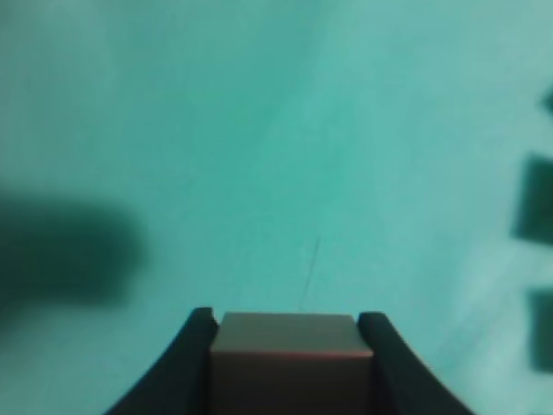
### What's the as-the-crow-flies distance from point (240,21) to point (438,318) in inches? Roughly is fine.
~5 in

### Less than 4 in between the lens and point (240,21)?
No.

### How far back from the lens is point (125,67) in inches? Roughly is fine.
Roughly 8 in from the viewpoint.

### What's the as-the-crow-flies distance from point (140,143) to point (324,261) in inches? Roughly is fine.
Estimated: 3 in.

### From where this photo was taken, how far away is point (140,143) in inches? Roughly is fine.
8 in.

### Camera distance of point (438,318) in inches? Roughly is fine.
Looks like 8 in.

